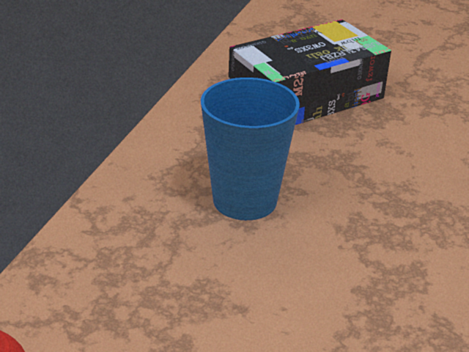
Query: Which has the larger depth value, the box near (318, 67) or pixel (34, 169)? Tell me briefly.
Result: Pixel (34, 169).
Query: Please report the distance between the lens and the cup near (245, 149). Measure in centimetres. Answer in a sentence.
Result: I'd say 73.6 centimeters.
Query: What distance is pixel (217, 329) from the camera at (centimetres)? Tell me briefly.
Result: Approximately 67.8 centimeters.
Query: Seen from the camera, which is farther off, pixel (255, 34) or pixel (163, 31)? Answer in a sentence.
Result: Pixel (163, 31), it's more distant.
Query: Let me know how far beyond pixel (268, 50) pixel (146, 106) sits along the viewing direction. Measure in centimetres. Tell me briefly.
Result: About 149.9 centimeters further away.
